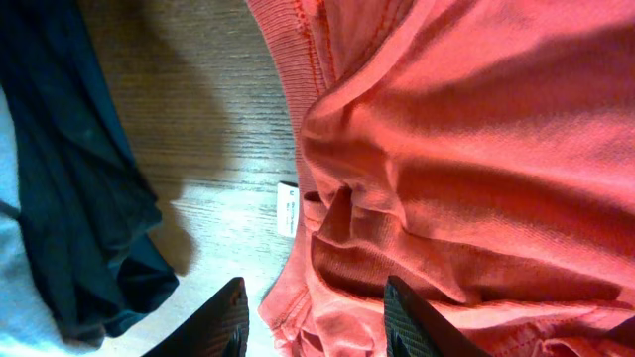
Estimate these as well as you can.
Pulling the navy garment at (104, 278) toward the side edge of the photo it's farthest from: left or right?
Right.
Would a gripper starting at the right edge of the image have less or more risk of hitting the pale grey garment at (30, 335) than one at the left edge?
Less.
